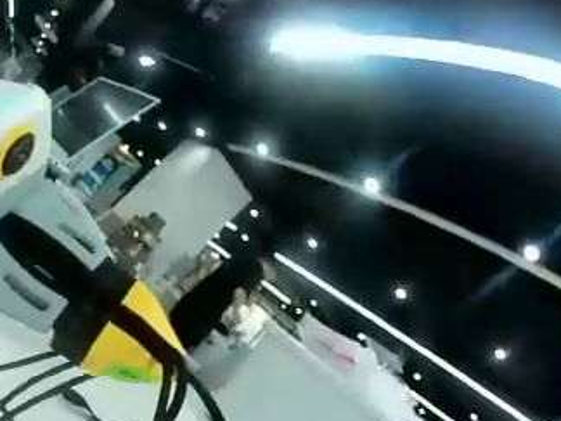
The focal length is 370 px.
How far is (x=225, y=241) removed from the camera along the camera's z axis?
5484mm

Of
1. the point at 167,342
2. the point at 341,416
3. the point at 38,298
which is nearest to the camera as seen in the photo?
the point at 38,298

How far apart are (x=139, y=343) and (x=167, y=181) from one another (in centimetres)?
501.1

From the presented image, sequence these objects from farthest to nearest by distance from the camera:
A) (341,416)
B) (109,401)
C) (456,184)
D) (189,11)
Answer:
(456,184) > (189,11) > (341,416) > (109,401)

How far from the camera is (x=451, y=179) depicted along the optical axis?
9.299 feet

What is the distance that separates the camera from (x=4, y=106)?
0.376 ft

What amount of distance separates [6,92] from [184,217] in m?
5.03

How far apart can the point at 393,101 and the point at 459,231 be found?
3.890 feet

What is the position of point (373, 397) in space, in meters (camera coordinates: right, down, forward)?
(0.194, 0.363, 0.644)

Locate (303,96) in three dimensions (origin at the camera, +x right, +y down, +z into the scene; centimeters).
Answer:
(24.9, -114.7, 354.3)

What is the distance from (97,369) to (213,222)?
5.19 m

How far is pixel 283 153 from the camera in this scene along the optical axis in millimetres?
4545

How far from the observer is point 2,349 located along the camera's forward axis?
0.29 meters

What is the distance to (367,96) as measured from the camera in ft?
9.69

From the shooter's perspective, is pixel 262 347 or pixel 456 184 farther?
pixel 456 184

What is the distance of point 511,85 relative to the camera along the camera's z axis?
187.0 cm

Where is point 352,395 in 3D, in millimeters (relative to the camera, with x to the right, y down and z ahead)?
(147, 350, 631)

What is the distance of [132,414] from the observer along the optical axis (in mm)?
436

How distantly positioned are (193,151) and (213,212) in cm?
93.7

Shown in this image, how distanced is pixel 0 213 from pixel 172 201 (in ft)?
16.30

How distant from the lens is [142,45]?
848 mm

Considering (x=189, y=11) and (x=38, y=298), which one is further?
(x=189, y=11)
